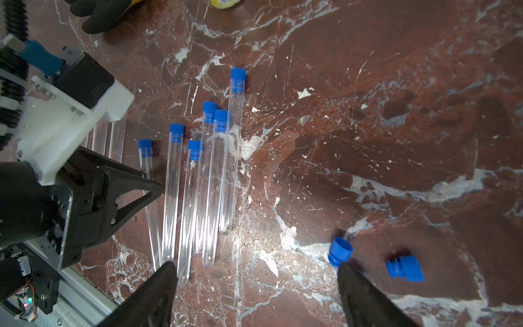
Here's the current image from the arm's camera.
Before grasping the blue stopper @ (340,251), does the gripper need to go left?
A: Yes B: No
B
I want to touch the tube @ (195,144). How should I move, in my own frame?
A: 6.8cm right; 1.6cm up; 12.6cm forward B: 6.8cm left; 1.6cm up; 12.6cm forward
B
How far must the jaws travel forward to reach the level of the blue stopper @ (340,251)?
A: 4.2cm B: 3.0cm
A
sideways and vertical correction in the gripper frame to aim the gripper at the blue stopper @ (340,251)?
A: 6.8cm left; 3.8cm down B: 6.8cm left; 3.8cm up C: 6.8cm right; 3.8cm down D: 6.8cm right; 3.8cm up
C
